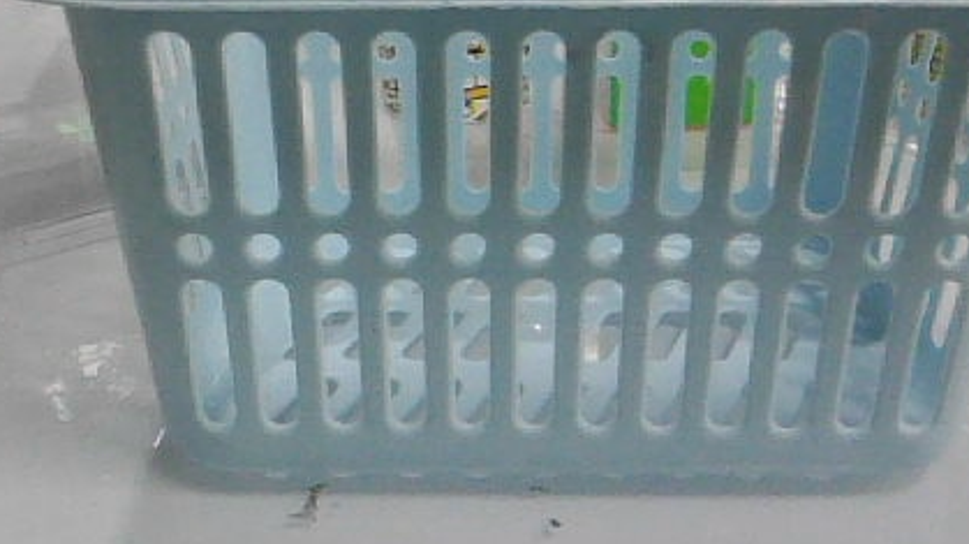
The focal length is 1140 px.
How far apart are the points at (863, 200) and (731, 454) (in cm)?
9.0
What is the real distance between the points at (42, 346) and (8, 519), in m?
0.103
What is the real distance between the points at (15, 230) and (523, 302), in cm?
30.7
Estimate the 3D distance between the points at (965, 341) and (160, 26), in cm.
24.2
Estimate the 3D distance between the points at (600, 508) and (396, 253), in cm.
10.7
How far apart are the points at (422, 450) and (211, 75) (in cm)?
13.3
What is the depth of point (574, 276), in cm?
31.7
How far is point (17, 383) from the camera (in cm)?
41.4
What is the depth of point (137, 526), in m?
0.345
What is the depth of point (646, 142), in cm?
29.8
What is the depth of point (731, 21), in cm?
28.2
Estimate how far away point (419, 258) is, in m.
0.318
